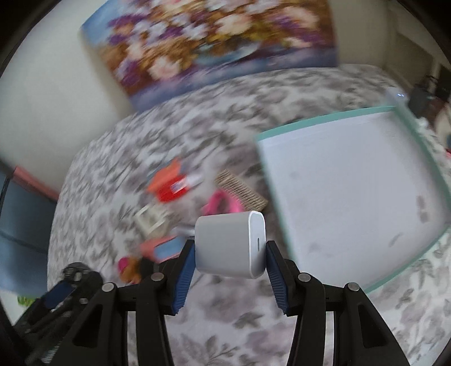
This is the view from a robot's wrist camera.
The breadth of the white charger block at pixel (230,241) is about 1.8 inches.
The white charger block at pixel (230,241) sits 3.9 inches from the camera.
